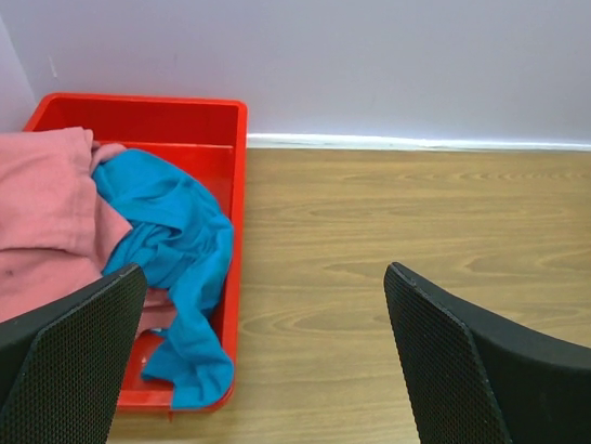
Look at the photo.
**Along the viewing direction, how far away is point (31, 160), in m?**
approx. 0.399 meters

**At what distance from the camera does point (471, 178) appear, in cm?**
approx. 68.3 centimeters

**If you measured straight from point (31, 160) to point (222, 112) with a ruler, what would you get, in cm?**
approx. 28.7 centimeters

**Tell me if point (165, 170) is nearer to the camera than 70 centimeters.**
yes

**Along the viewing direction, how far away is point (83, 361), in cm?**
approx. 10.3 centimeters

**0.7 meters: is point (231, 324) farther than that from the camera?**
no

